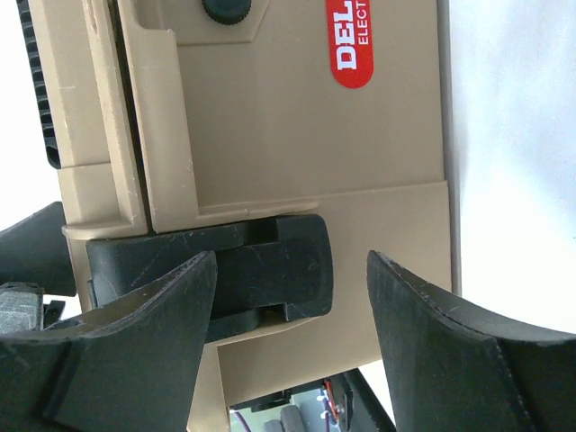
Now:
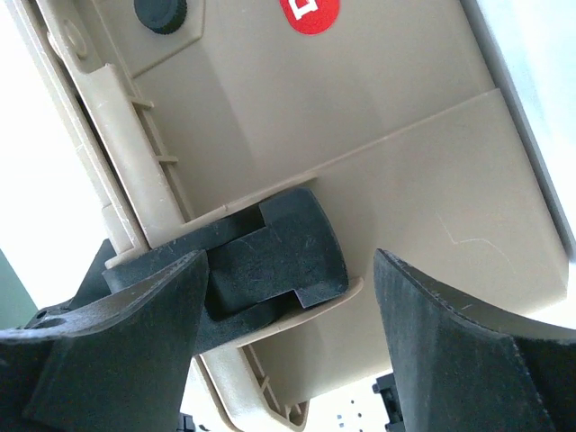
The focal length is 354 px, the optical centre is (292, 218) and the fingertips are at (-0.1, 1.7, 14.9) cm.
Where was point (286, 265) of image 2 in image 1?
[285, 280]
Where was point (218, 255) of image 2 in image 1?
[224, 256]
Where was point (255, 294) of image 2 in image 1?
[248, 300]
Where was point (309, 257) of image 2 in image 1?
[307, 278]
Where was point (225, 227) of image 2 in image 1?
[241, 231]
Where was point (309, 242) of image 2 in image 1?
[312, 265]
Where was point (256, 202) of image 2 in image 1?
[272, 216]
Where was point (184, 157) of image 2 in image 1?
[202, 145]
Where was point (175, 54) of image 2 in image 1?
[220, 44]
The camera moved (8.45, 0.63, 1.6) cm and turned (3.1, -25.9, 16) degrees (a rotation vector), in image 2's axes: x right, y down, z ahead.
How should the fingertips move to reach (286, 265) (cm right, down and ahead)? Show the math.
In image 1: (285, 280)
Lens distortion: small
Corrected for the turn = (285, 280) rotated by (-3.1, 25.9, -16) degrees = (478, 283)
Parallax in x = 478 - 286 = 192 px
Pixels from centre = 478 - 292 = 186 px
Depth = (focal length * move right - pixels from centre * move ahead) / parallax = (354 * 8.45 - 186 * 1.6) / 192 = (2991.3 - 297.6) / 192 = 2693.7 / 192 = 14.0 cm
Right of the camera = (x - centre x) * depth / focal length = (286 - 292) * 14.0 / 354 = -0.2 cm
Down from the camera = (y - centre y) * depth / focal length = (265 - 218) * 14.0 / 354 = 1.9 cm
Offset = (right, down, depth) - fingertips = (-0.2, 1.9, 14.0) - (-0.1, 1.7, 14.9) = (-0.1, 0.2, -0.9) cm
If I closed now, would that point be between the fingertips? yes
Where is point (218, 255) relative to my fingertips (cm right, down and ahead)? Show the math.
In image 1: (224, 256)
Lens distortion: small
Corrected for the turn = (224, 256) rotated by (-3.1, 25.9, -16) degrees = (402, 272)
Parallax in x = 402 - 218 = 184 px
Pixels from centre = 402 - 292 = 110 px
Depth = (focal length * move right - pixels from centre * move ahead) / parallax = (354 * 8.45 - 110 * 1.6) / 184 = (2991.3 - 176) / 184 = 2815.3 / 184 = 15.3 cm
Right of the camera = (x - centre x) * depth / focal length = (218 - 292) * 15.3 / 354 = -3.2 cm
Down from the camera = (y - centre y) * depth / focal length = (255 - 218) * 15.3 / 354 = 1.6 cm
Offset = (right, down, depth) - fingertips = (-3.2, 1.6, 15.3) - (-0.1, 1.7, 14.9) = (-3.1, -0.1, 0.4) cm
If I closed now, would that point be between the fingertips? maybe
